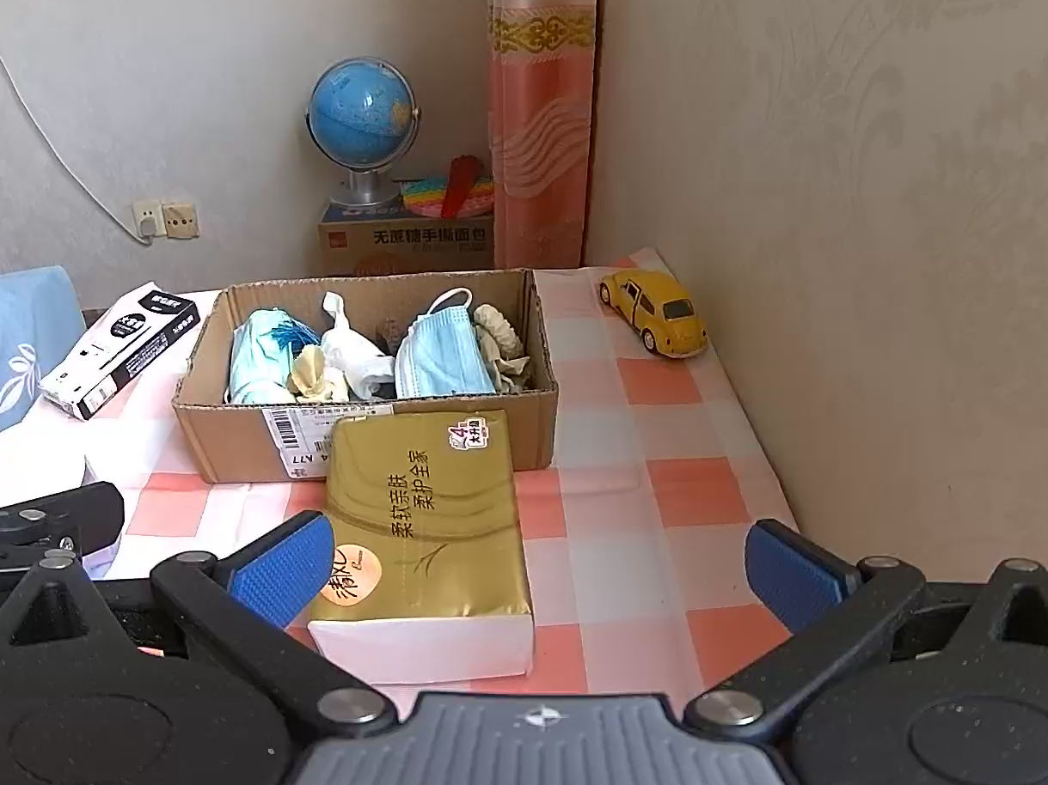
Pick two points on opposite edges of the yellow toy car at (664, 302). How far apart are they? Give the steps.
True span ~ 5.3 cm
Edges: (635, 331), (682, 285)
Span in pixels = sqrt((682 - 635)**2 + (331 - 285)**2) = 66 px
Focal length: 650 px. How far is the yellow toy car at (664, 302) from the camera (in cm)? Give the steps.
Distance = focal length * true span / span in pixels = 650 * 5.3 / 66 = 52.2 cm
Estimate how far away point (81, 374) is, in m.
0.43
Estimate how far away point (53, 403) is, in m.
0.42
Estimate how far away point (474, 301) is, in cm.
46.3
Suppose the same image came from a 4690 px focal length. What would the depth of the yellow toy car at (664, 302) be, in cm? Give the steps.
Distance = focal length * true span / span in pixels = 4690 * 5.3 / 66 = 376.6 cm
